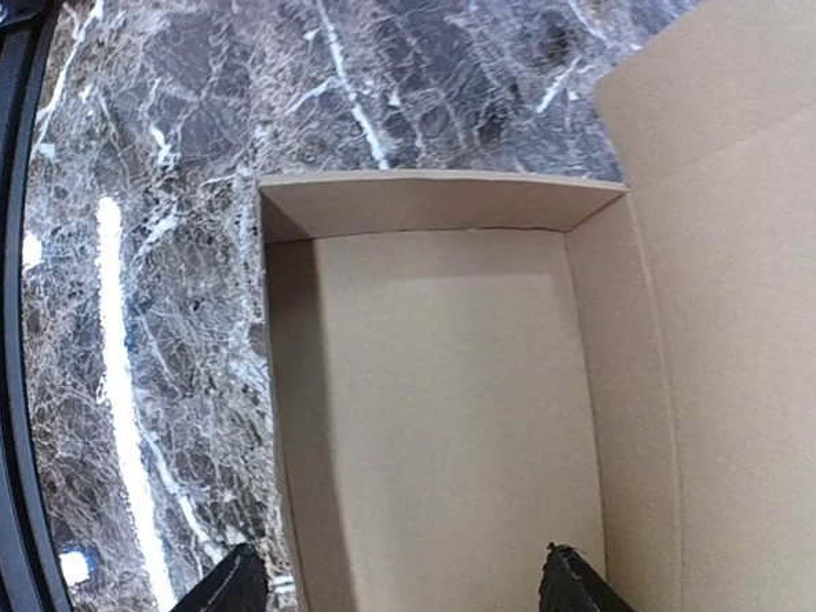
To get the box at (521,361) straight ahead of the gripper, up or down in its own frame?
down
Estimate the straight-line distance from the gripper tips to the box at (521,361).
approximately 17.5 cm
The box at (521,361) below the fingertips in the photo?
no
